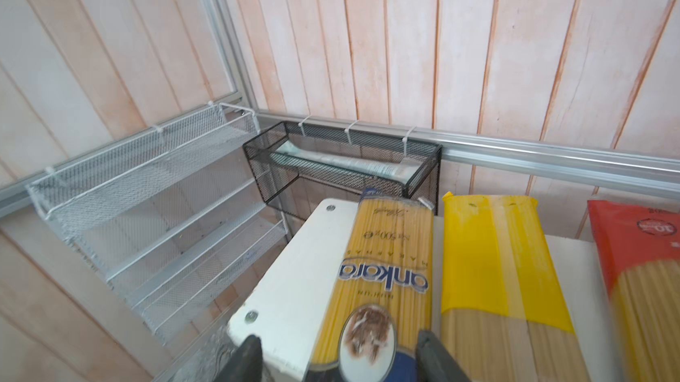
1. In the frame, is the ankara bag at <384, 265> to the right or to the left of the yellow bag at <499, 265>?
left
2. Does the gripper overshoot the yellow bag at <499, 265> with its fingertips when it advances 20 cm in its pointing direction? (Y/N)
Y
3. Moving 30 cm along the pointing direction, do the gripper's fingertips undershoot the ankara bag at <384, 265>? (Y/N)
N
